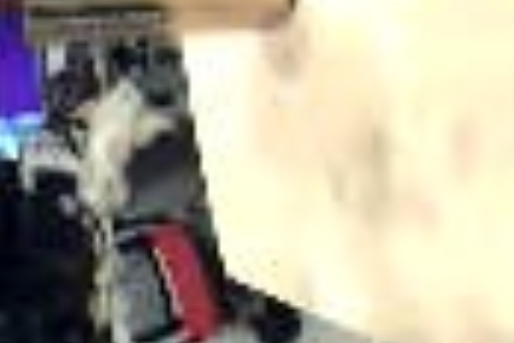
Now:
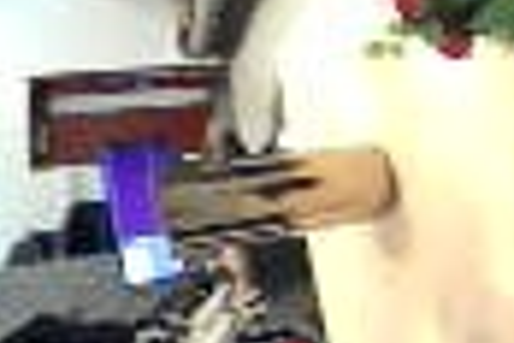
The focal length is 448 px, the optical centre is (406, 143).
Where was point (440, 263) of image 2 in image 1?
[340, 81]
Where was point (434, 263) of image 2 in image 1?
[333, 82]
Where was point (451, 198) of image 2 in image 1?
[359, 0]
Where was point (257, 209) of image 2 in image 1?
out of view
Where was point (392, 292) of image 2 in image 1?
[283, 130]
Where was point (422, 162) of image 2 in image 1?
out of view
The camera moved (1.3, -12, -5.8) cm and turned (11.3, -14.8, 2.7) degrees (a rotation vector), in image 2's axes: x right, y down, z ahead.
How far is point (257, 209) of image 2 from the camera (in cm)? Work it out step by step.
In image 1: out of view, so can't triangulate
Depth ≈ 49.1 cm
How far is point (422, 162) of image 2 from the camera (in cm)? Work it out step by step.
In image 1: out of view, so can't triangulate
Depth ≈ 56.7 cm
